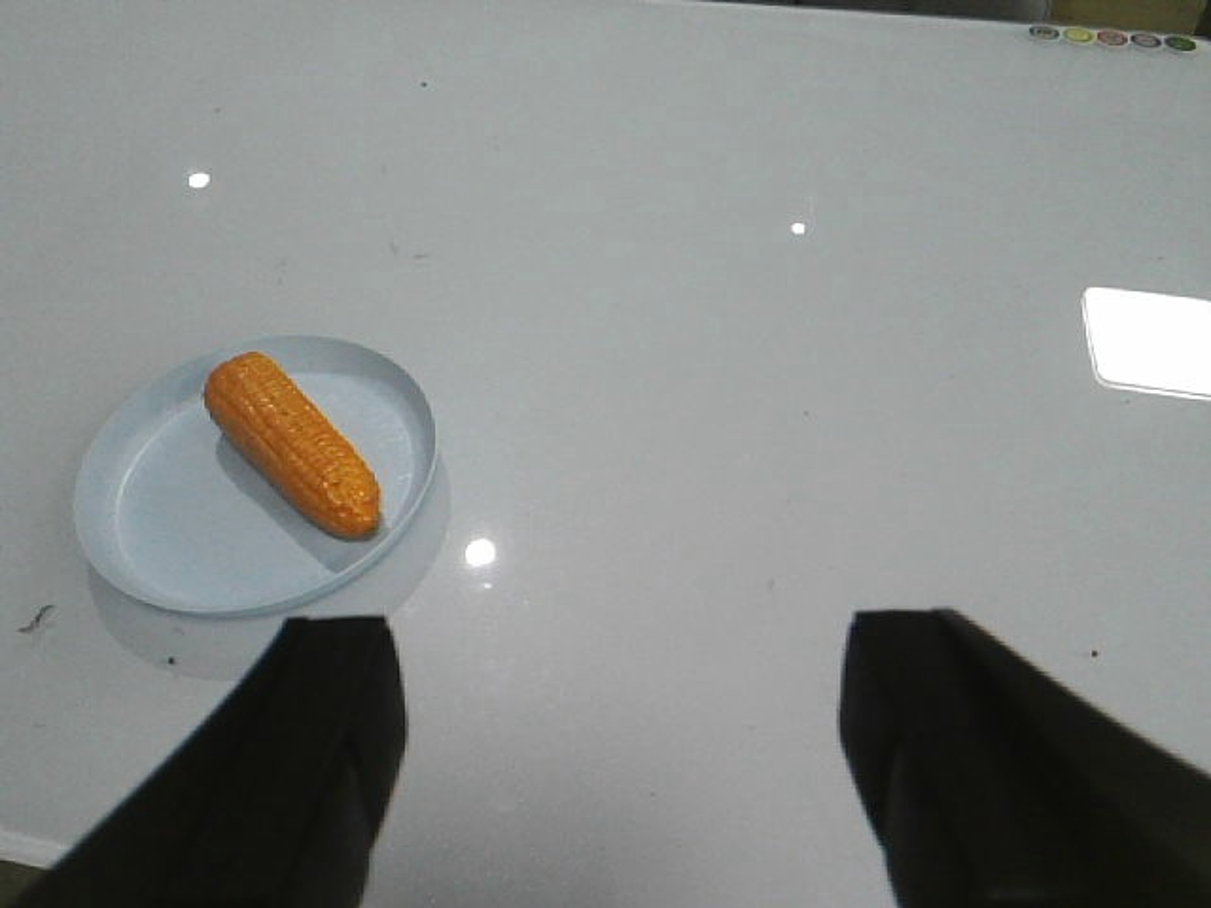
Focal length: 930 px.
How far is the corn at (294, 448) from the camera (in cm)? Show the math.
Real size ~ 4.1 cm
Edge pixels: (266, 475), (326, 420)
Size in the image = sqrt((326 - 266)**2 + (475 - 420)**2) = 81 px
Distance from the camera = focal length * real size / size in the image = 930 * 4.1 / 81 = 47.1 cm
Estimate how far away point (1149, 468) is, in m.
0.509
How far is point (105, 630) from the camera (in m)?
0.451
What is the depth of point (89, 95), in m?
0.762
